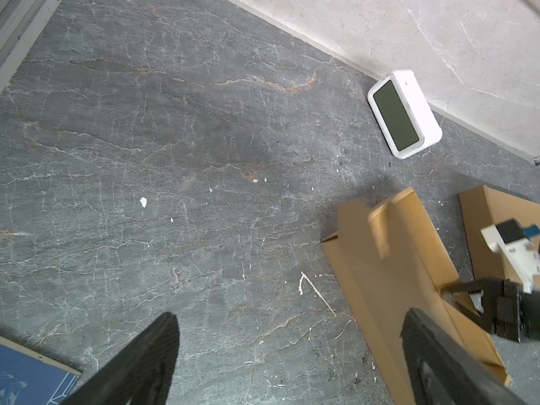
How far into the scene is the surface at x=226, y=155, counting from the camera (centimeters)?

33.8 cm

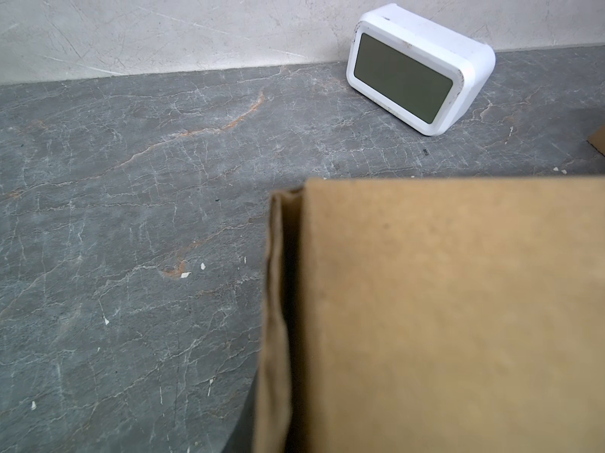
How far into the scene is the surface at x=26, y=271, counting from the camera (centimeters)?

19.0 cm

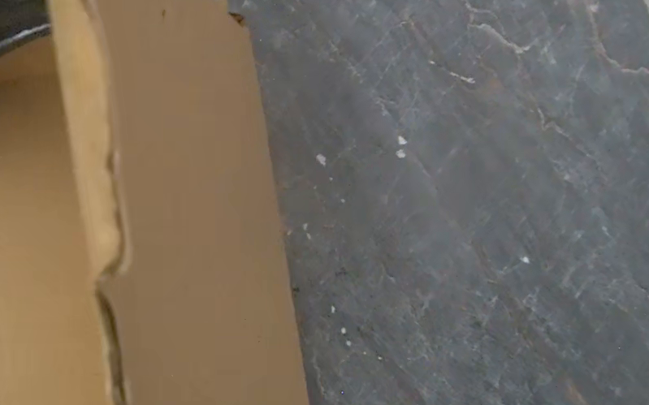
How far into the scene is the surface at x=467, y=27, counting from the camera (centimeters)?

38.5 cm

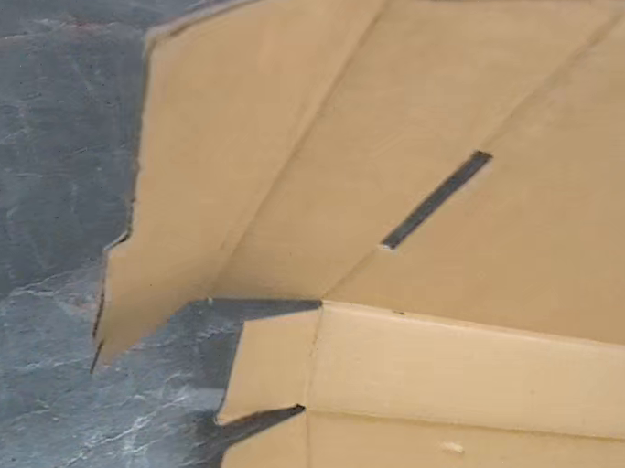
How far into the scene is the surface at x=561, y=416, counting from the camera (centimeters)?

31.0 cm

